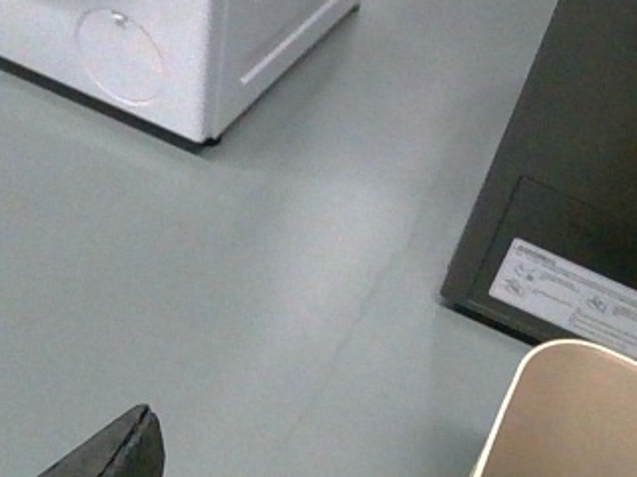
Q: The beige rounded plastic hamper near (608,440) is how far from the camera (m)?
A: 0.573 m
Q: how far the spot at (410,430) from the beige rounded plastic hamper near (608,440)
(in m)
A: 0.214 m
Q: Straight-line distance, the spot at (392,340) to the spot at (36,30) (m)?
A: 0.563 m
Q: Let me know whether the spot at (36,30) is farther from the camera than 2 m.
A: No
Q: Identify whichever of the spot at (296,184) and the spot at (392,340) lies farther from the camera.
A: The spot at (296,184)
Q: The spot at (428,350) — depth (m)?
A: 0.822 m
